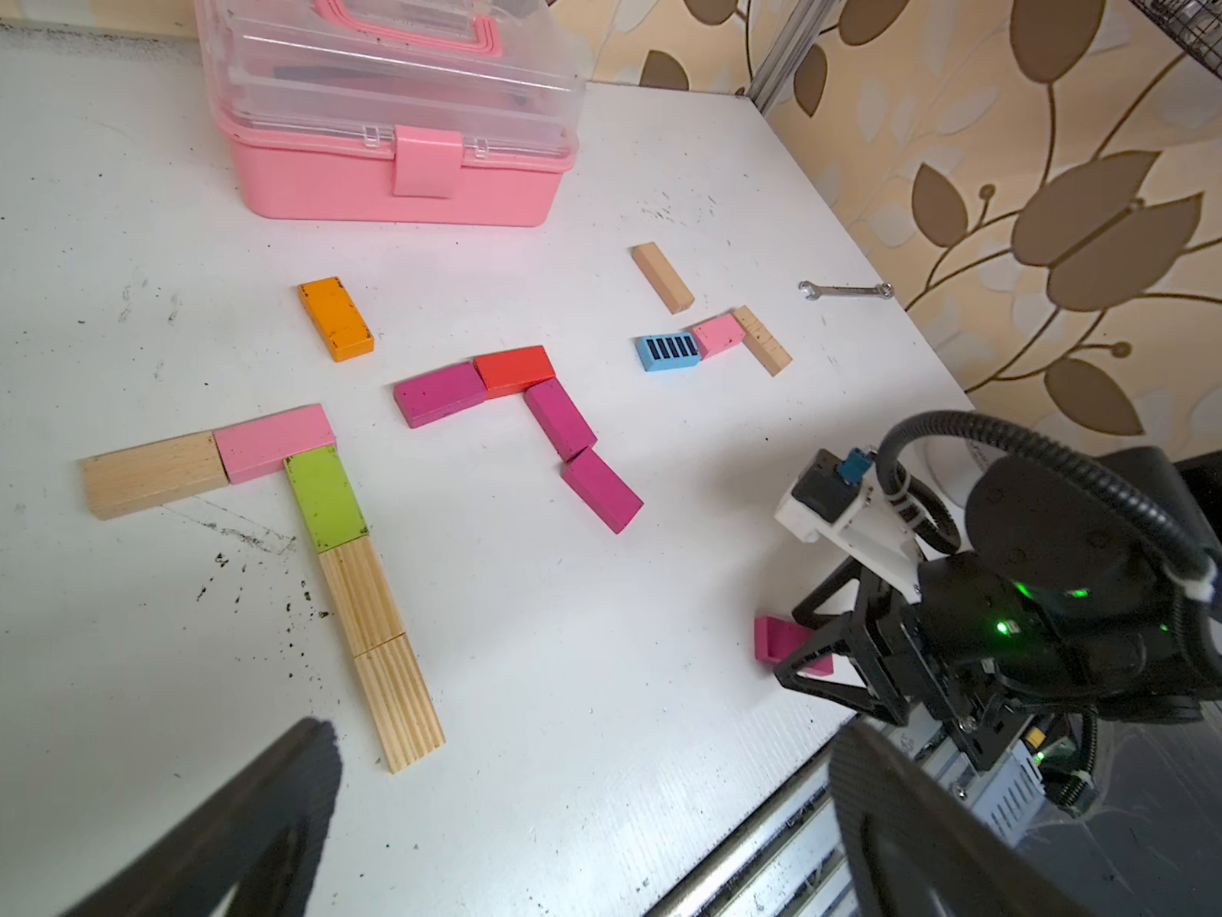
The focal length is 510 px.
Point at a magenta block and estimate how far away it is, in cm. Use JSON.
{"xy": [449, 390], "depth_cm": 36.7}
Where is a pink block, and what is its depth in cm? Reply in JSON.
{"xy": [256, 444], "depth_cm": 30.3}
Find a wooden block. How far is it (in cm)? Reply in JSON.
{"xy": [159, 472], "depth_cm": 27.9}
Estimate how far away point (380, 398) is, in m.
0.358
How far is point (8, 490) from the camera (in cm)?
26.3
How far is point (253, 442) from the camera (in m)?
0.303
